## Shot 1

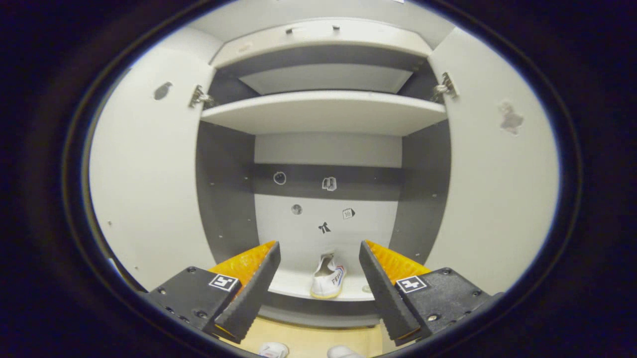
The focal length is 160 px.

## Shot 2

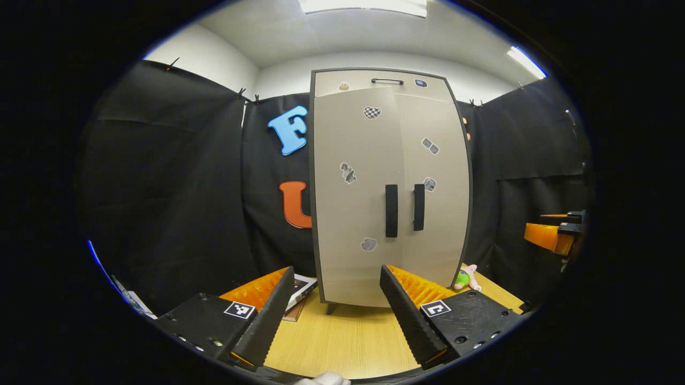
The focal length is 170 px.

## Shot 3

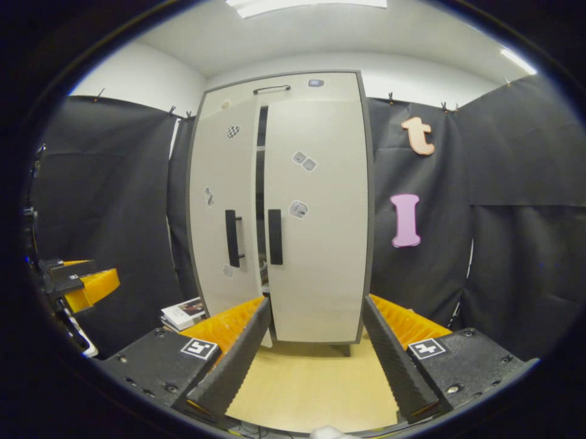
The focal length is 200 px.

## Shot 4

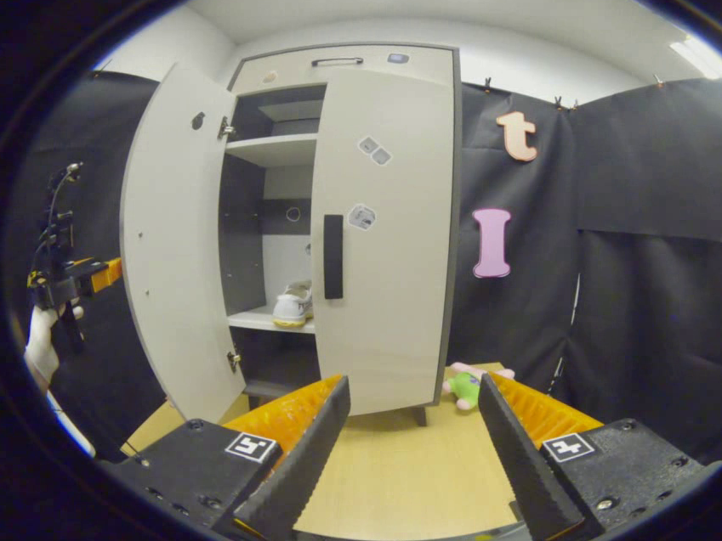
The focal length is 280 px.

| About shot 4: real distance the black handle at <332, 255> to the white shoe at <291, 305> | 18.2 cm |
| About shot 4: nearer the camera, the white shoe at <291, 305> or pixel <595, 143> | The white shoe at <291, 305> |
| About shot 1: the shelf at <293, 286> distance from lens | 31.1 cm |
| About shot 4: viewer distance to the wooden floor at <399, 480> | 41.0 cm |
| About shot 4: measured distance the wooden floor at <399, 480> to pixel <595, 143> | 149.6 cm |
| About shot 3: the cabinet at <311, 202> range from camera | 45.1 cm |
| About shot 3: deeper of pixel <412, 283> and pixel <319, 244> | Pixel <412, 283> |
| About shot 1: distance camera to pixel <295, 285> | 31.5 cm |
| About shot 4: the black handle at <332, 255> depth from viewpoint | 45.8 cm |
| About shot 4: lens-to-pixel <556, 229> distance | 95.2 cm |
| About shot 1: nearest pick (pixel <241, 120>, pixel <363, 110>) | Pixel <363, 110> |
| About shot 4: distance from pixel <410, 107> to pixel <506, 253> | 82.8 cm |
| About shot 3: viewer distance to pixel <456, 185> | 81.6 cm |
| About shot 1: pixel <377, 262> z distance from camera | 10.4 cm |
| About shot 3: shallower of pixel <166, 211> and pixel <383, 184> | Pixel <383, 184> |
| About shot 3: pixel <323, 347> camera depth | 57.8 cm |
